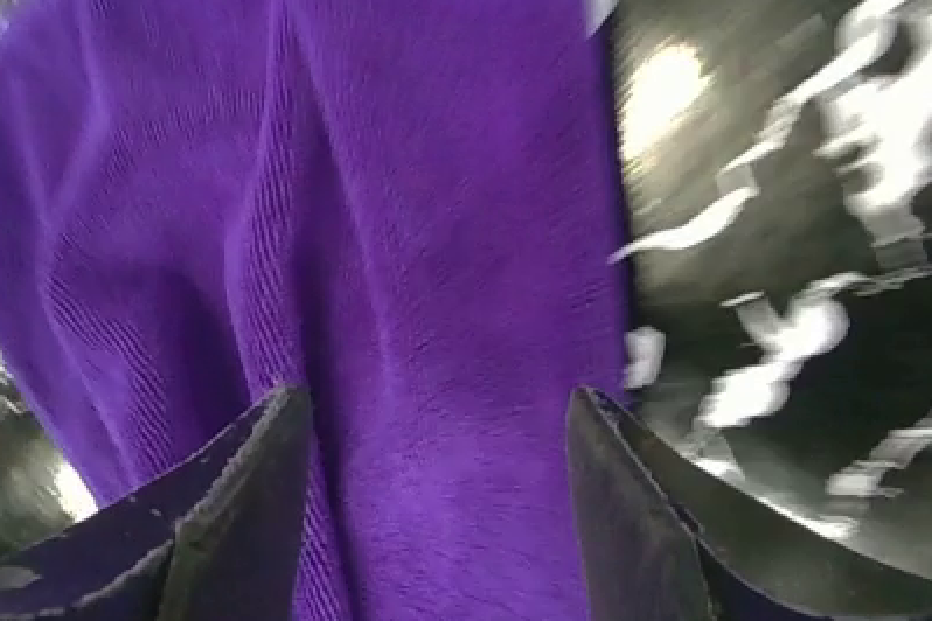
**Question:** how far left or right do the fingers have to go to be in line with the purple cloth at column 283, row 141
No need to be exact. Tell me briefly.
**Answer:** Best guess: 3 cm left.

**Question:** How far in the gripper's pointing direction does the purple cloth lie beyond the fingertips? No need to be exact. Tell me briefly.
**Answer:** About 7 cm.

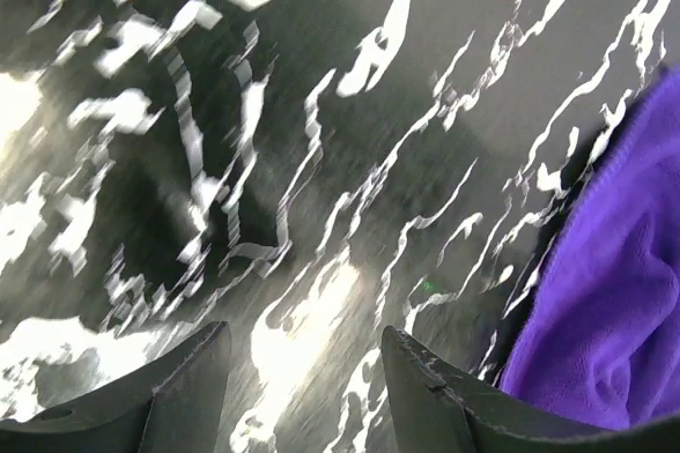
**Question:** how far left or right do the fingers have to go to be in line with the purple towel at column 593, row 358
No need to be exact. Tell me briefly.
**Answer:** Best guess: 15 cm right.

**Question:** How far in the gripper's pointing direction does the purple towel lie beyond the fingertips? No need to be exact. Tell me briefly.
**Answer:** About 4 cm.

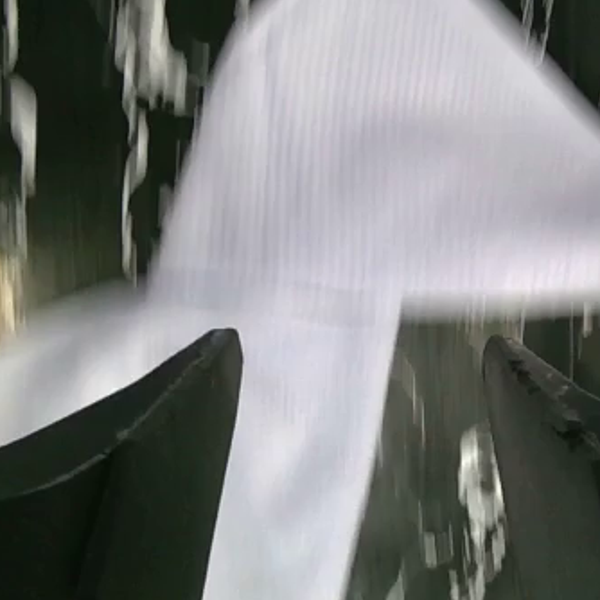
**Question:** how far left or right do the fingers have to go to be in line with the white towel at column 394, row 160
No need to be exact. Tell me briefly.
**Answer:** Best guess: 1 cm right.

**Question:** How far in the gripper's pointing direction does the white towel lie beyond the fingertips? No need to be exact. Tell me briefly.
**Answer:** About 15 cm.

